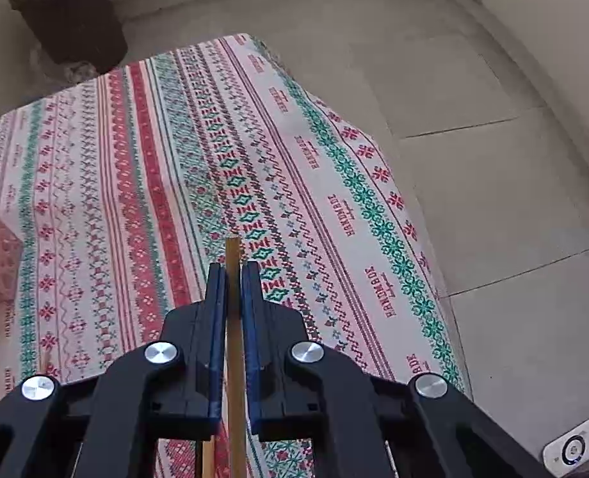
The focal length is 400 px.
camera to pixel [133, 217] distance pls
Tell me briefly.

329 mm.

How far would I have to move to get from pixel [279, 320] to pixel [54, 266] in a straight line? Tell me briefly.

About 305 mm apart.

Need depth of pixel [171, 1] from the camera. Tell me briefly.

Roughly 987 mm from the viewpoint.

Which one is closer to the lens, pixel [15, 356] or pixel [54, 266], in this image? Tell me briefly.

Pixel [15, 356], I think.

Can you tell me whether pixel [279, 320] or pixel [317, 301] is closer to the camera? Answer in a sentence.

The closer one is pixel [279, 320].

